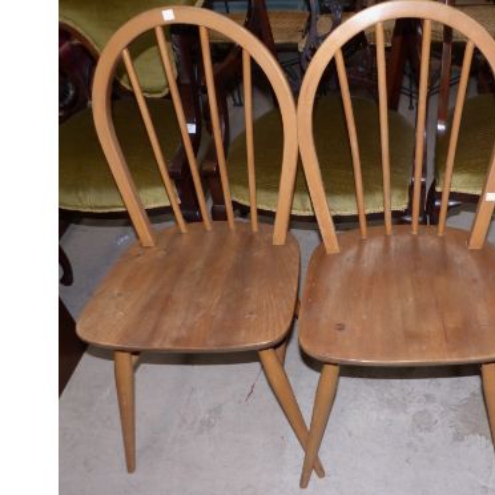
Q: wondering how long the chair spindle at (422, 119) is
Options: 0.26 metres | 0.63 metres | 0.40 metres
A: 0.40 metres
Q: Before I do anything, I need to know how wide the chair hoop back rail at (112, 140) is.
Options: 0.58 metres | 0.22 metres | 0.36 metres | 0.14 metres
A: 0.36 metres
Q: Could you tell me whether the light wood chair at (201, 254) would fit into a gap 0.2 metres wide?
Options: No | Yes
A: No
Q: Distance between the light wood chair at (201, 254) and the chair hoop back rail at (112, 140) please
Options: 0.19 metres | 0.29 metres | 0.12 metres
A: 0.29 metres
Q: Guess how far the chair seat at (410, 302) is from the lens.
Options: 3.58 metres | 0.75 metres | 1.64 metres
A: 1.64 metres
